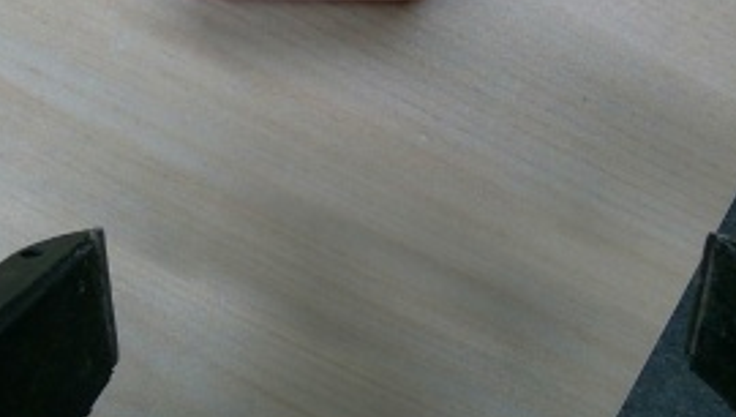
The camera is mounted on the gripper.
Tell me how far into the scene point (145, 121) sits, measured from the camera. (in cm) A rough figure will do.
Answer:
12
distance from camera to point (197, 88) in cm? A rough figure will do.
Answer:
12
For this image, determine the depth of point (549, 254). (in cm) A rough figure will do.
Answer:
14
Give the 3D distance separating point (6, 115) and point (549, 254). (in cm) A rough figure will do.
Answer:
12
